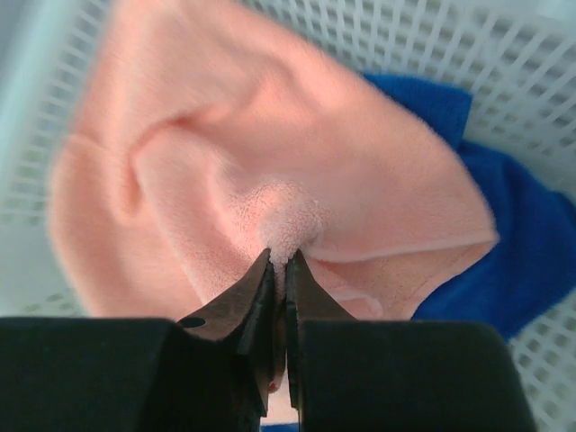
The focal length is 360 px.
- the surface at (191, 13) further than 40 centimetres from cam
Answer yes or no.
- No
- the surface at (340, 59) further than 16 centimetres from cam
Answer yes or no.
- Yes
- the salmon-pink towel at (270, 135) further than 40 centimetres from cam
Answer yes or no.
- No
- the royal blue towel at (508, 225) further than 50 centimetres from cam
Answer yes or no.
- No
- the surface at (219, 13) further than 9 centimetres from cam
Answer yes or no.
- Yes
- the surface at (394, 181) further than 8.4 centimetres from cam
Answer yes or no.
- Yes
